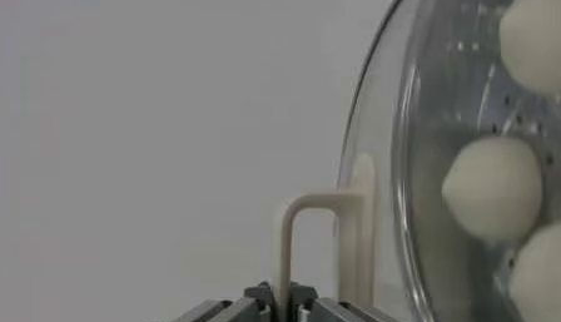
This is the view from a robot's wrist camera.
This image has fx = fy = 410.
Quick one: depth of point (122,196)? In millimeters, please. 521mm
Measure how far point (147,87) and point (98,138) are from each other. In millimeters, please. 92mm
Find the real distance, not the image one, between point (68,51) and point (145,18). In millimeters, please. 111mm
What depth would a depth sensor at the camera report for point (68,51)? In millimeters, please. 540mm
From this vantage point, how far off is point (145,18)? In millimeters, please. 557mm
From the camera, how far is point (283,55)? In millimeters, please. 566mm
